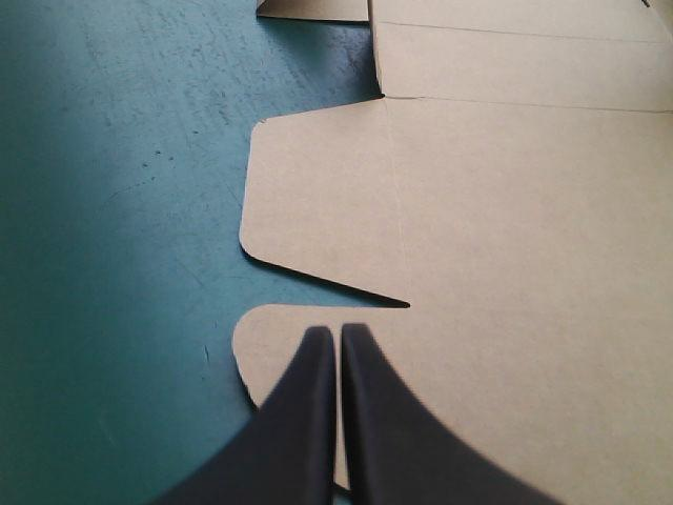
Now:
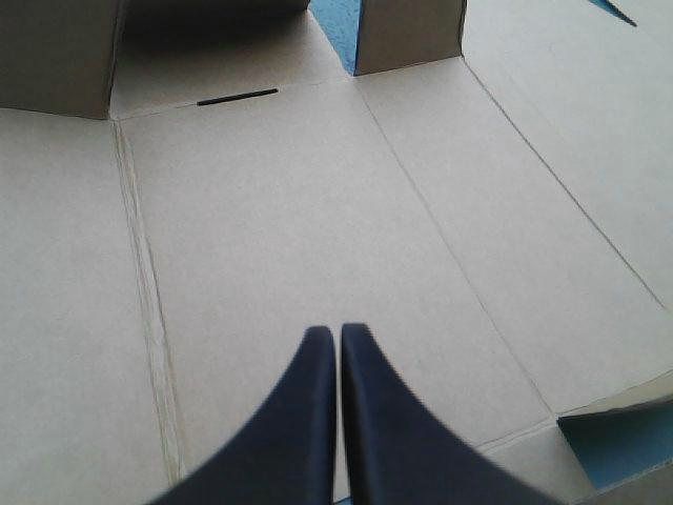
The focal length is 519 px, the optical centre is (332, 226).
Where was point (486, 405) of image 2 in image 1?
[481, 408]
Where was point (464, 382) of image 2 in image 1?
[460, 385]
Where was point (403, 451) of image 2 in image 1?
on the gripper
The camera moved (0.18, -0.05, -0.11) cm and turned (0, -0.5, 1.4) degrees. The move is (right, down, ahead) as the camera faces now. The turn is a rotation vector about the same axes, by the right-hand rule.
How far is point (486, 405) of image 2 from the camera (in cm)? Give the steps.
In image 1: (481, 408)
Lens distortion: small
Without the rotation = (481, 408) rotated by (0, 0.5, -1.4) degrees = (490, 405)
Disparity in x = 490 - 486 = 4 px, too small to triangulate
Estimated depth ≈ 26.1 cm
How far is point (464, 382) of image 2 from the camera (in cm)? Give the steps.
In image 1: (460, 385)
Lens distortion: small
Without the rotation = (460, 385) rotated by (0, 0.5, -1.4) degrees = (469, 382)
Disparity in x = 469 - 464 = 5 px, too small to triangulate
Estimated depth ≈ 26.7 cm
